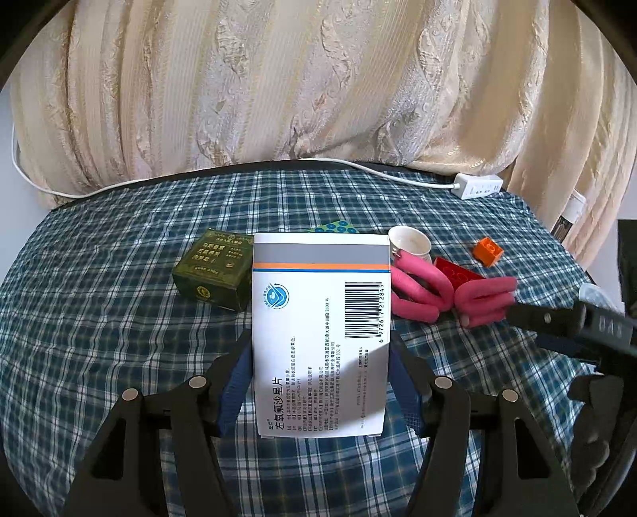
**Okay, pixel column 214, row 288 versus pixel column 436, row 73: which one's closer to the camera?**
Pixel column 214, row 288

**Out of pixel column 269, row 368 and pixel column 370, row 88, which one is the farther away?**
Pixel column 370, row 88

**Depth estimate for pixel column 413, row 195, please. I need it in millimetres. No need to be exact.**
Approx. 375 mm

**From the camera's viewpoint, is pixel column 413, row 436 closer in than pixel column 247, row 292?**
Yep

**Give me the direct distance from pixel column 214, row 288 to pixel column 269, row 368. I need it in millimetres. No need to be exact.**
Approx. 99 mm

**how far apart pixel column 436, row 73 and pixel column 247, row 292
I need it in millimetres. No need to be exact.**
Approx. 402 mm

